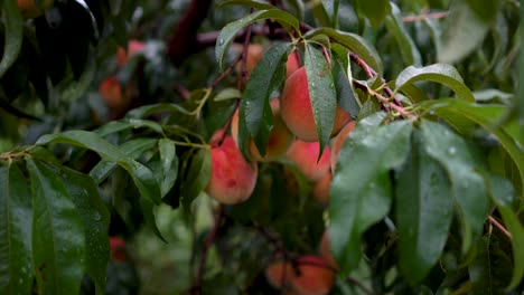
the peach at column 303, row 108 to the drooping leaf at column 364, row 184 depth separation: 21.1 centimetres
the spot at pixel column 359, row 156 or the spot at pixel column 63, row 49 farther away: the spot at pixel column 63, row 49
the spot at pixel column 386, row 139 z distance from camera: 67.5 centimetres
